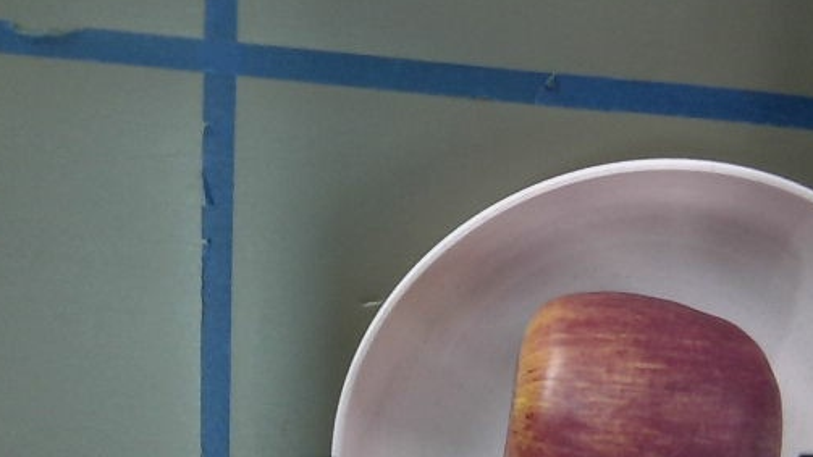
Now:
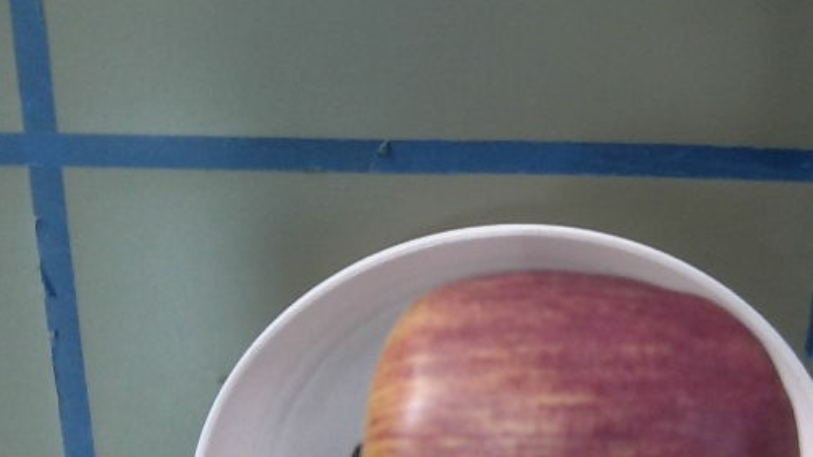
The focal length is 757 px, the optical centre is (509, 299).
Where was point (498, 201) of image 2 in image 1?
[655, 142]
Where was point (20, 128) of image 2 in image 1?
[201, 34]
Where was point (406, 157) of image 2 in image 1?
[571, 92]
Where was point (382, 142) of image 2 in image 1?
[549, 76]
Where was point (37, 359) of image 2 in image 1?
[187, 266]
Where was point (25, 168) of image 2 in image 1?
[200, 75]
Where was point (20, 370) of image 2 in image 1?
[168, 276]
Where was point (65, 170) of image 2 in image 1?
[239, 79]
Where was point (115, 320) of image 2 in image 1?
[268, 232]
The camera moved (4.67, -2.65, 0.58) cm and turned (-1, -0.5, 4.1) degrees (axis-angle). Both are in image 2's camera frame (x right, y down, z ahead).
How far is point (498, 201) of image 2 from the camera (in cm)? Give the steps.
Match in image 1: (655, 142)
Lens distortion: small
With the camera's turn undone = (655, 142) rotated by (1, 0.5, -4.1) degrees = (650, 118)
Shift in x = 650 - 498 = 152 px
Pixels from centre = 650 - 509 = 141 px
Depth = (focal length · move right - pixels from centre · move ahead) / shift = (757 · 4.67 - 141 · 0.58) / 152 = (3535.19 - 81.78) / 152 = 3453.41 / 152 = 22.7 cm
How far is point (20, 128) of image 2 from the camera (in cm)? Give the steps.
Match in image 1: (201, 34)
Lens distortion: small
With the camera's turn undone = (201, 34) rotated by (1, 0.5, -4.1) degrees = (188, 43)
Shift in x = 188 - 20 = 168 px
Pixels from centre = 188 - 509 = -321 px
Depth = (focal length · move right - pixels from centre · move ahead) / shift = (757 · 4.67 - (-321) · 0.58) / 168 = (3535.19 - (-186.18)) / 168 = 3721.37 / 168 = 22.2 cm
